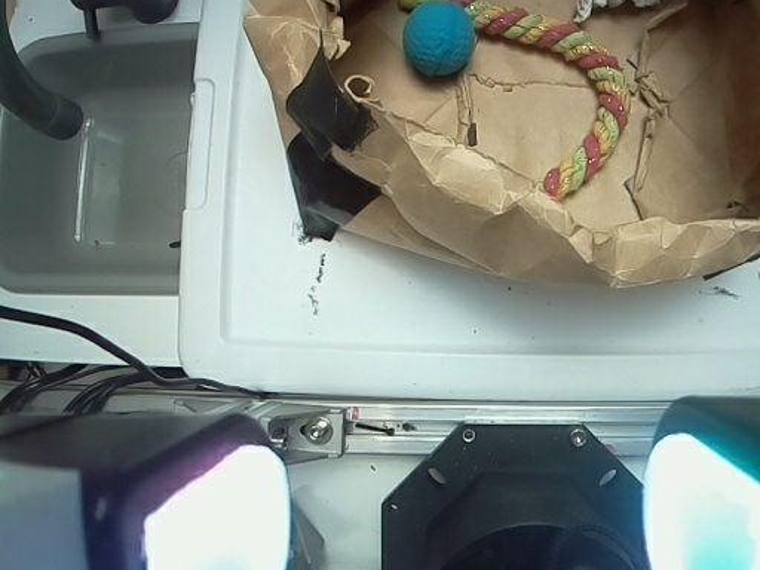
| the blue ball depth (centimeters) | 27.6 |
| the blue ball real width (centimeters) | 4.2 |
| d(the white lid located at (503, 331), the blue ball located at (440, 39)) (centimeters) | 17.2 |
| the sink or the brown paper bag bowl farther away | sink |
